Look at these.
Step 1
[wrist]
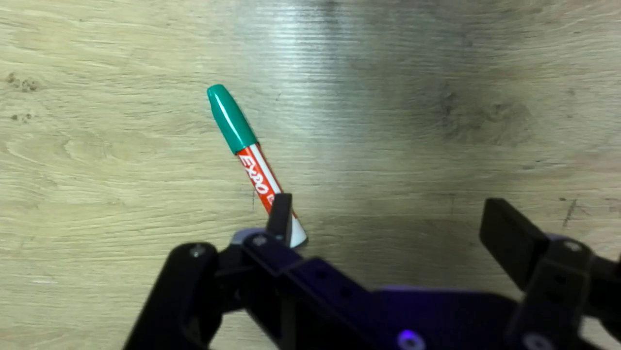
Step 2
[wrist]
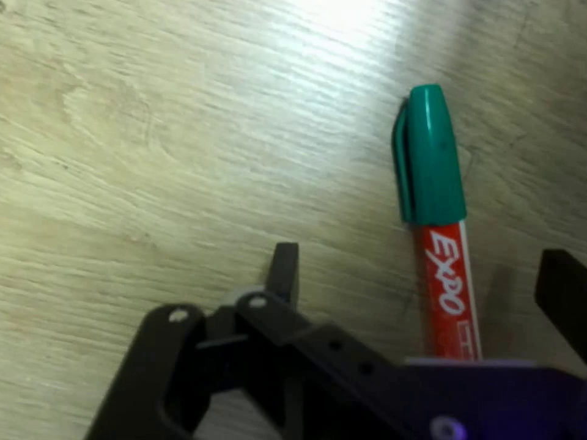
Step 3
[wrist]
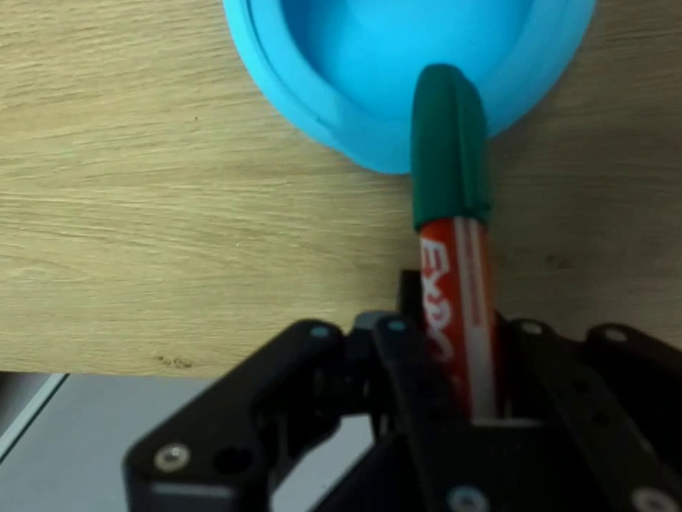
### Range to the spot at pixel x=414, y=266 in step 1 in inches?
11.0

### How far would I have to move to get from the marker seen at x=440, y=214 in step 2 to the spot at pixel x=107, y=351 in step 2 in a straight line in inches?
5.8

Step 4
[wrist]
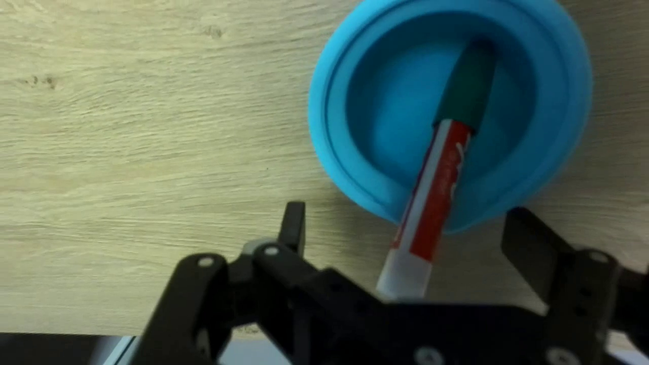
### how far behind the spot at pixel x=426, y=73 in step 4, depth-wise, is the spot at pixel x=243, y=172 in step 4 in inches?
2.5

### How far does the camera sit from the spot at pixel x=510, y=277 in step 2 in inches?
7.4

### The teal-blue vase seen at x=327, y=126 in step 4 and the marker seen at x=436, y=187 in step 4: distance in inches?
2.0

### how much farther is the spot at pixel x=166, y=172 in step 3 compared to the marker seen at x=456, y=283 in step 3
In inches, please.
5.7

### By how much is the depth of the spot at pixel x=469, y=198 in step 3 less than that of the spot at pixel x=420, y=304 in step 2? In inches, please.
2.1

